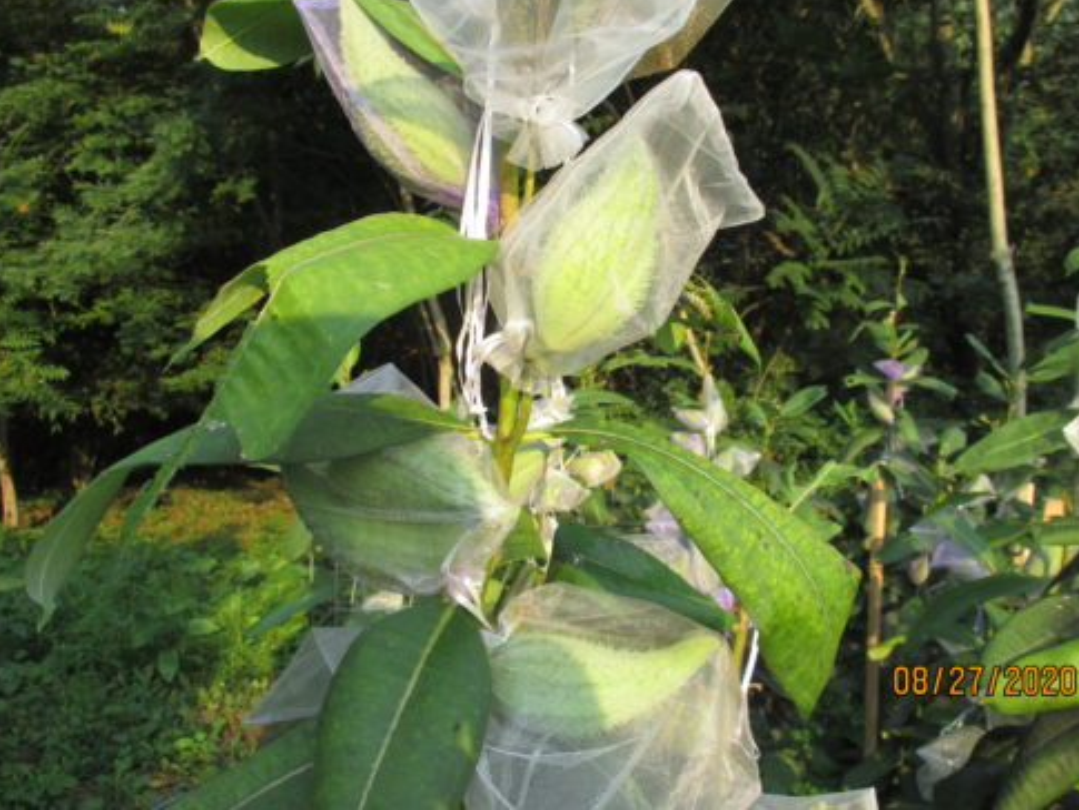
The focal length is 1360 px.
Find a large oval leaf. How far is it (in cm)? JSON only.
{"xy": [221, 446], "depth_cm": 57.4}
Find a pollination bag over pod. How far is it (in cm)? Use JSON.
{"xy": [615, 236], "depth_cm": 54.8}
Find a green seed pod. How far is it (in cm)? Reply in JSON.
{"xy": [408, 510], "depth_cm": 56.5}
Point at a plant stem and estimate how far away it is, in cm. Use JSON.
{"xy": [875, 608], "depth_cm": 130.7}
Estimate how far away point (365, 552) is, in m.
0.566
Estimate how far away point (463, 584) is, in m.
0.563
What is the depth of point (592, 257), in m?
0.542
